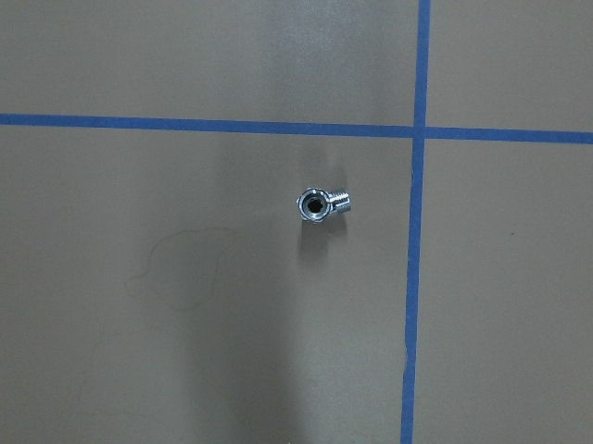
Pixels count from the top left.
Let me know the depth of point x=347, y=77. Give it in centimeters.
Around 37.1 centimeters
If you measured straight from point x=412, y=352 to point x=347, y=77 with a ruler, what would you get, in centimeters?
Around 24.4 centimeters
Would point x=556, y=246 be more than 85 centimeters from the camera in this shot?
No
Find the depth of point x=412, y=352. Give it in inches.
Around 14.4 inches
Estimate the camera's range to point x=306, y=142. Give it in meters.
Around 0.371 meters
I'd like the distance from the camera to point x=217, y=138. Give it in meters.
Around 0.375 meters
